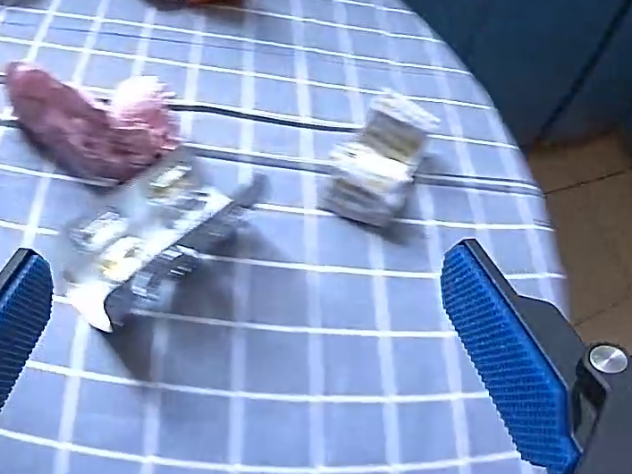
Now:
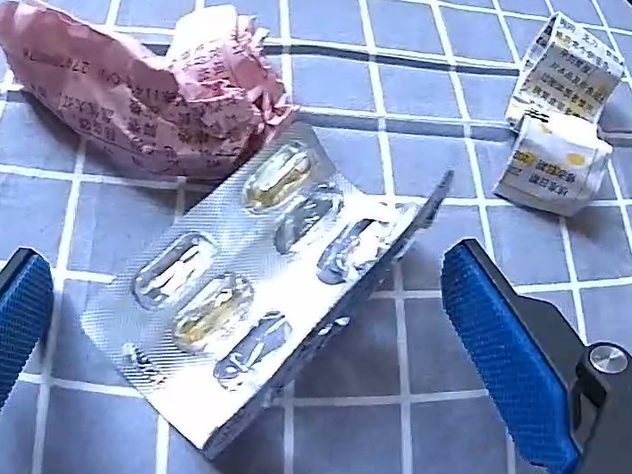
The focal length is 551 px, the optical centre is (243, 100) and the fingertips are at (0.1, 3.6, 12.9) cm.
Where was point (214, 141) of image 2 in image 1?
[129, 154]
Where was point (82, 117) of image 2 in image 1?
[53, 137]
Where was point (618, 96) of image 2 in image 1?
[440, 148]
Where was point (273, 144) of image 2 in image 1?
[168, 162]
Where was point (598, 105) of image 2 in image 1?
[414, 152]
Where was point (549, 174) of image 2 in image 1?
[357, 194]
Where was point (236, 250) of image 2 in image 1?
[136, 221]
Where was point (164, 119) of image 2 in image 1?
[101, 139]
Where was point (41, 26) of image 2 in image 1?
[31, 79]
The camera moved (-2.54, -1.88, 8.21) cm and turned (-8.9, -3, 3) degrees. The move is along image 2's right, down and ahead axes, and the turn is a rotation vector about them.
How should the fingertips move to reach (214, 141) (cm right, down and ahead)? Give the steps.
In image 1: (129, 154)
Lens distortion: small
Without the rotation = (129, 154) rotated by (8.9, 3, -3) degrees = (160, 73)
Disparity in y = 73 - 141 = -68 px
Pixels from centre = 73 - 100 = -27 px
Depth = (focal length · move down - pixels from centre · move ahead) / disparity = (551 · (-1.88) - (-27) · 8.21) / (-68) = (-1035.88 - (-221.67)) / (-68) = -814.21 / (-68) = 12.0 cm
Right of the camera = (x - centre x) · depth / focal length = (214 - 243) · 12.0 / 551 = -0.6 cm
Down from the camera = (y - centre y) · depth / focal length = (141 - 100) · 12.0 / 551 = 0.9 cm
From the fingertips = (right, down, depth) - fingertips = (-0.6, 0.9, 12.0) - (0.1, 3.6, 12.9) = (-0.7, -2.7, -0.9) cm
If I closed now, would that point be between the fingertips? no
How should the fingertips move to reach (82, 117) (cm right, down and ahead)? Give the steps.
In image 1: (53, 137)
Lens distortion: small
Without the rotation = (53, 137) rotated by (8.9, 3, -3) degrees = (85, 60)
Disparity in y = 60 - 117 = -57 px
Pixels from centre = 60 - 100 = -40 px
Depth = (focal length · move down - pixels from centre · move ahead) / disparity = (551 · (-1.88) - (-40) · 8.21) / (-57) = (-1035.88 - (-328.4)) / (-57) = -707.48 / (-57) = 12.4 cm
Right of the camera = (x - centre x) · depth / focal length = (82 - 243) · 12.4 / 551 = -3.6 cm
Down from the camera = (y - centre y) · depth / focal length = (117 - 100) · 12.4 / 551 = 0.4 cm
From the fingertips = (right, down, depth) - fingertips = (-3.6, 0.4, 12.4) - (0.1, 3.6, 12.9) = (-3.7, -3.2, -0.5) cm
If I closed now, would that point be between the fingertips? no
